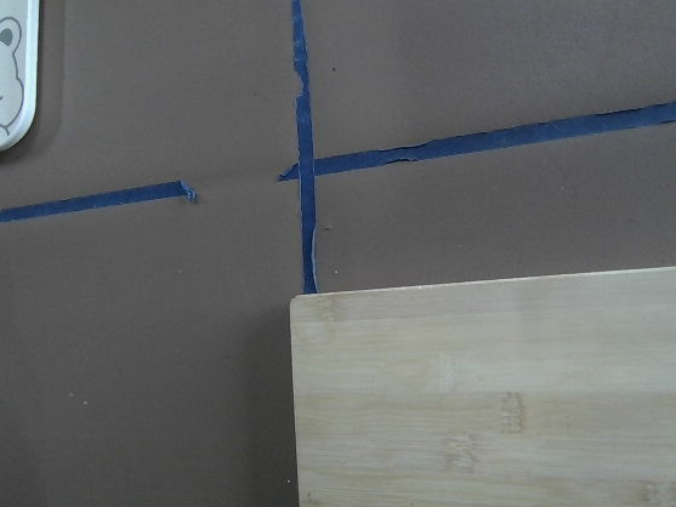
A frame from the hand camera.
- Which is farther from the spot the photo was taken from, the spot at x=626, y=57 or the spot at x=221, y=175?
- The spot at x=221, y=175
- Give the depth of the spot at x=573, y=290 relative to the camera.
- 26.2 cm
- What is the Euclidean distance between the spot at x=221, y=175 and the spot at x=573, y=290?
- 22.0 cm
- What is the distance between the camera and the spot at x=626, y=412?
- 24.9 cm
